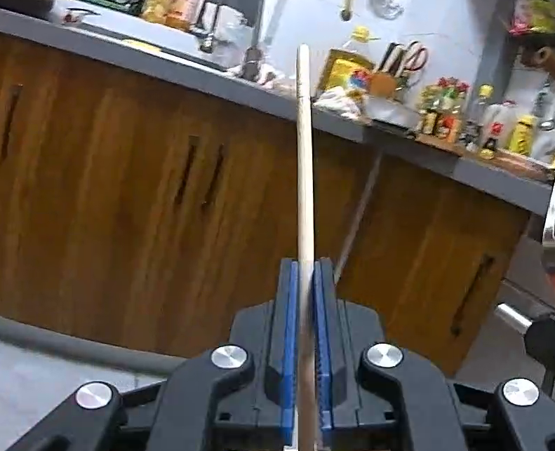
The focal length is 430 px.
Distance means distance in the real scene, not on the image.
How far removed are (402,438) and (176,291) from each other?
0.988 meters

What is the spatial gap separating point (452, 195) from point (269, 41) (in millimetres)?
933

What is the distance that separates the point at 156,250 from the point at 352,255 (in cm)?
47.5

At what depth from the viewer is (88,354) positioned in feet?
3.342

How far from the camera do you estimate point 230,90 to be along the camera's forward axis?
0.864 m

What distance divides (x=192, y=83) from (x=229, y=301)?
0.531m

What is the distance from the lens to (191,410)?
74mm

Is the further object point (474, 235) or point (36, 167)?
point (36, 167)

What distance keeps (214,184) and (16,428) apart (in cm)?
71.7

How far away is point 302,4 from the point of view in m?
1.387

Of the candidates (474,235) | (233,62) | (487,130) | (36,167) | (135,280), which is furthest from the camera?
(233,62)

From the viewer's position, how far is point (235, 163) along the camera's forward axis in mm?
943

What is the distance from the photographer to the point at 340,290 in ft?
3.564

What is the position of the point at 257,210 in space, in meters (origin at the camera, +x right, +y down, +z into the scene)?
(-0.047, -0.034, 0.997)

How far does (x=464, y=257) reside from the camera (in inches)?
28.10

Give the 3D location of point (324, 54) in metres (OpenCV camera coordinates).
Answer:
(0.164, -0.602, 1.436)

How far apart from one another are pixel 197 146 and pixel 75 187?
285mm

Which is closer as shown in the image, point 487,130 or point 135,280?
point 135,280

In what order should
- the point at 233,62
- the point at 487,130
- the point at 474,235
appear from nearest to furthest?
the point at 474,235, the point at 487,130, the point at 233,62

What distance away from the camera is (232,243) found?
1.009 meters

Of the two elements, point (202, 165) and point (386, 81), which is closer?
point (202, 165)

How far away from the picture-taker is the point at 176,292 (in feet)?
3.327

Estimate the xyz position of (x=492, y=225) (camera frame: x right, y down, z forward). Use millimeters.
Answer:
(360, 8, 664)
